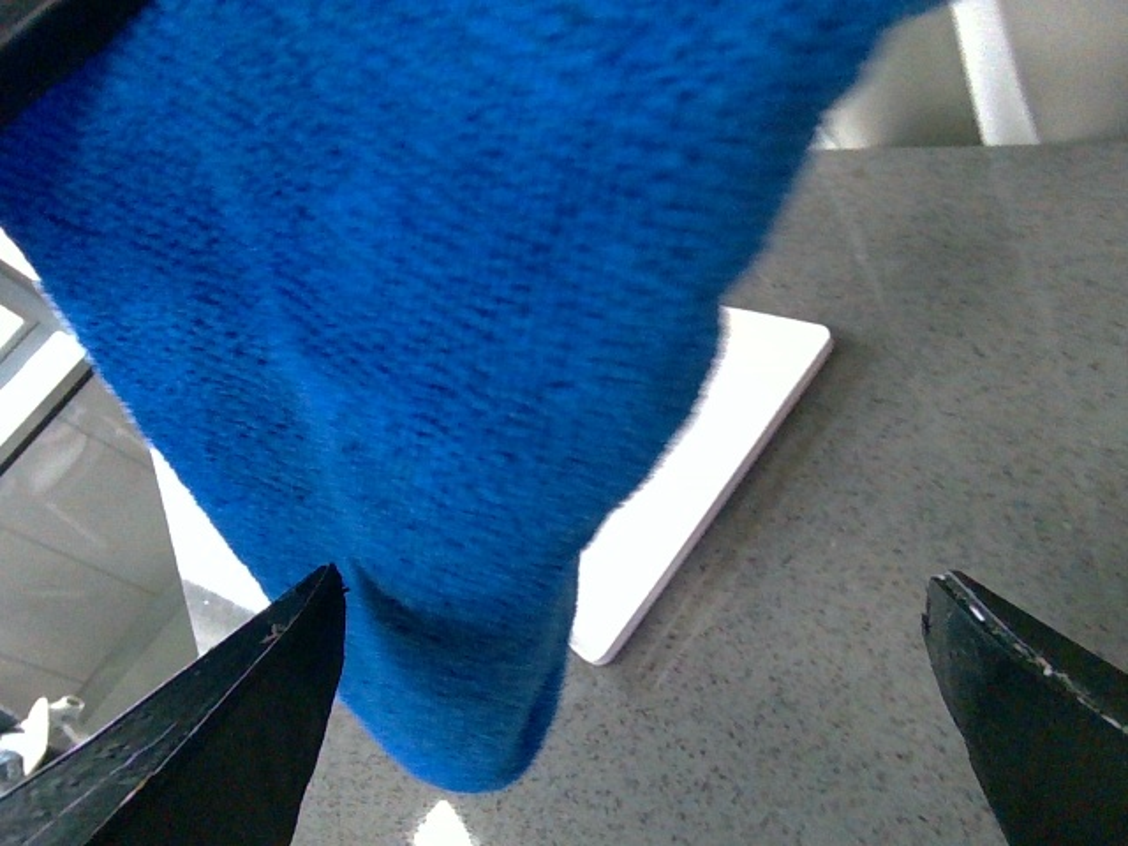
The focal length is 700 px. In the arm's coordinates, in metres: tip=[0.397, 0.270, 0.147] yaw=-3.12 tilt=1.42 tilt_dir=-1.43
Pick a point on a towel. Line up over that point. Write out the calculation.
Towel: pixel (404, 353)
Spot straight below the gripper: (619, 589)
Gap right in the picture: about 0.004 m
Gap up in the picture: about 0.000 m
Picture right, in the arm's axes = (cos(yaw), sin(yaw)) = (cos(-3.12), sin(-3.12)) = (-1.000, -0.022)
Picture up, in the arm's axes = (-sin(yaw), cos(yaw)) = (0.022, -1.000)
Move = gap right * picture right + gap up * picture up = 0.004 * (-1.000, -0.022) + 0.000 * (0.022, -1.000) = (-0.004, 0.000) m
Goal = tip + move = (0.397, 0.270) + (-0.004, 0.000) = (0.393, 0.270) m
Distance to move = sqrt((-0.004)^2 + 0.000^2) = 0.004 m
Already lined up (within 0.02 m)? 0.004 < 0.02, so yes
